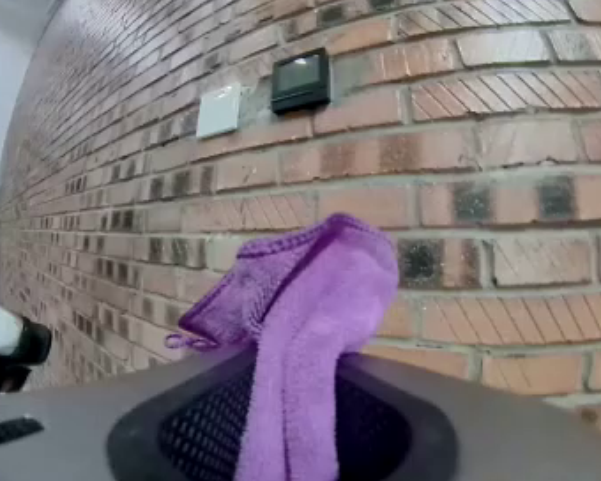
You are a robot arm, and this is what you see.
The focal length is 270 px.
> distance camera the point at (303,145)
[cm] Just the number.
34.4
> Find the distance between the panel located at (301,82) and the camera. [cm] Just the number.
33.5
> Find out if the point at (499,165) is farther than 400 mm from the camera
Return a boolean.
false
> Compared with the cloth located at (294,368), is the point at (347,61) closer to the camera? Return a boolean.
false
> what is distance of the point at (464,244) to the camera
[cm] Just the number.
25.6
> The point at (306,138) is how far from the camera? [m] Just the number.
0.343
